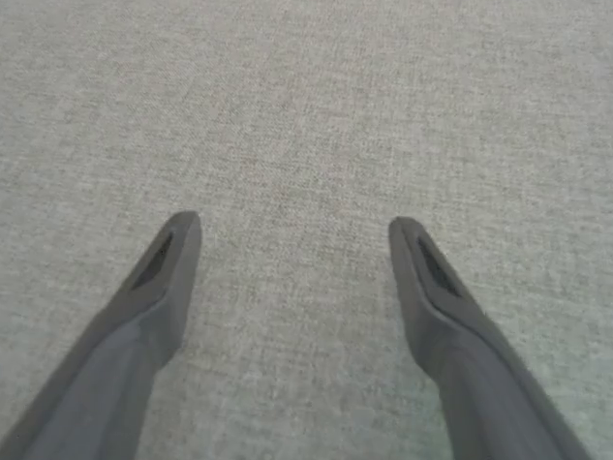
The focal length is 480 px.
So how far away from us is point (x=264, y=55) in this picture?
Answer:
16.8 centimetres
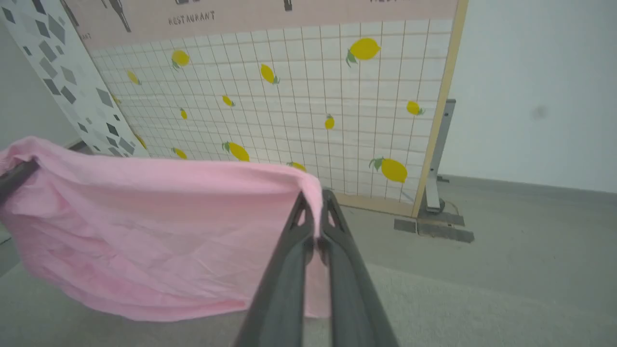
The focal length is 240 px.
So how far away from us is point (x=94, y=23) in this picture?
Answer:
78.1 centimetres
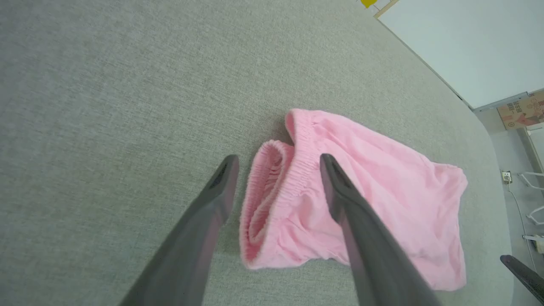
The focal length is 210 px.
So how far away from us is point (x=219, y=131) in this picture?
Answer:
16.4 centimetres
